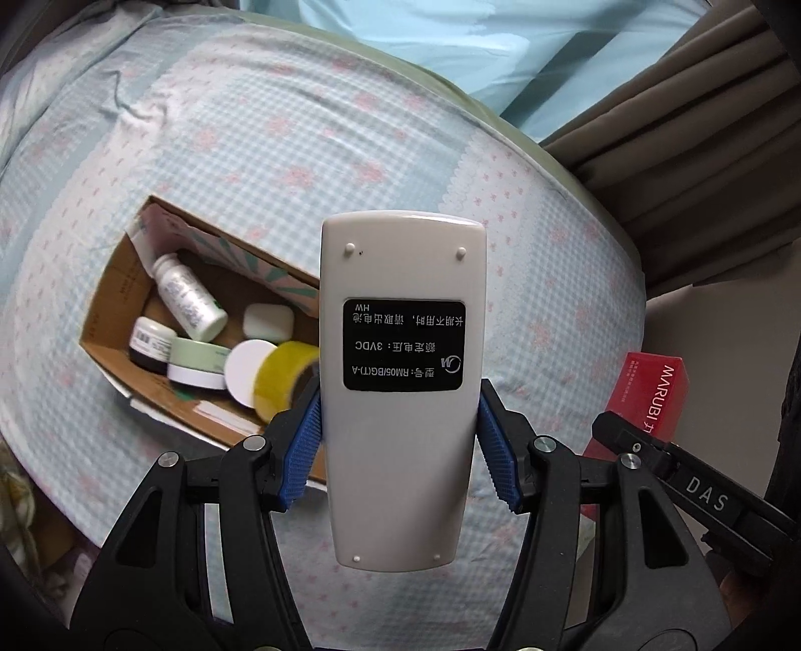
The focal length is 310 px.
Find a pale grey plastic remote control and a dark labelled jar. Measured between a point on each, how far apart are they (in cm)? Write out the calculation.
Pale grey plastic remote control: at (403, 381), depth ≈ 9.8 cm
Dark labelled jar: at (150, 346), depth ≈ 24.2 cm
Difference across the image ≈ 26.1 cm
Depth difference = 24.2 - 9.8 = 14.4 cm
Straight-line distance = √(difference across the image² + depth difference²) = √(26.1² + 14.4²) = 29.8 cm
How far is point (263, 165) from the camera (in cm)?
36.6
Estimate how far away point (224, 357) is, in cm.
27.6
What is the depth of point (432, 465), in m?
0.099
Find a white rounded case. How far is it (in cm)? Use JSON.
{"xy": [268, 322], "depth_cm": 33.4}
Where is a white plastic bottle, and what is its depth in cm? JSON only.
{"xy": [187, 296], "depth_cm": 26.9}
